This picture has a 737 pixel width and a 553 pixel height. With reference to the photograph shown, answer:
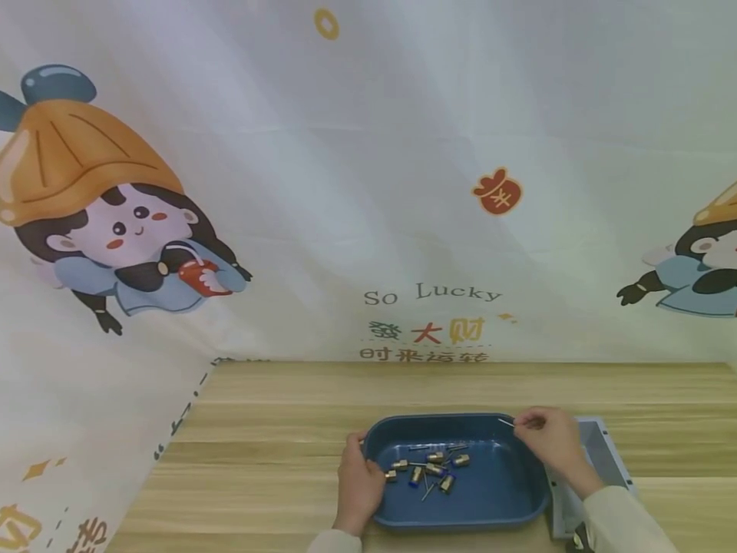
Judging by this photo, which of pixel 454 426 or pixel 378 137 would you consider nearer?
pixel 378 137

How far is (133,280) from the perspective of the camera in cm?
58.6

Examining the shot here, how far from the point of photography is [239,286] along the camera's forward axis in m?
0.649

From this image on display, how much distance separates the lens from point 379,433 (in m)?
0.649

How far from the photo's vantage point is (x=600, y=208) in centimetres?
44.9

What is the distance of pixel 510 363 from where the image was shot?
0.755 m

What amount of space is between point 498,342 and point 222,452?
0.495 metres

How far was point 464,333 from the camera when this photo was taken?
67.7cm

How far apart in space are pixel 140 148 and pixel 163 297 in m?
0.249

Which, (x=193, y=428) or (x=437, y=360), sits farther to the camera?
(x=437, y=360)

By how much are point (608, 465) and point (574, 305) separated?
0.253 m

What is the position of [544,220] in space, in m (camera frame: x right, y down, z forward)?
(0.217, -0.077, 0.465)

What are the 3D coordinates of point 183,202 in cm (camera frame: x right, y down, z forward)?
(-23.3, -10.5, 53.6)

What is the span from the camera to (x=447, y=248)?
1.729 feet

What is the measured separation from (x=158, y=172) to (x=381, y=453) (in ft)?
1.733

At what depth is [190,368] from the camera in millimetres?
746

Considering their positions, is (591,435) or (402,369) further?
(402,369)

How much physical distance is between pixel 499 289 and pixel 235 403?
0.505 meters

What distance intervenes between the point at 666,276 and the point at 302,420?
0.618 metres

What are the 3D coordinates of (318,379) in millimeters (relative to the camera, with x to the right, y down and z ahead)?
(-92, 217, 766)

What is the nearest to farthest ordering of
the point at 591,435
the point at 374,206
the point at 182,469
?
the point at 374,206 < the point at 591,435 < the point at 182,469

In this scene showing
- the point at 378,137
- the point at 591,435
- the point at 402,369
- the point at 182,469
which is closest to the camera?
the point at 378,137

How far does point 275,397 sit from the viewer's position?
28.92 inches
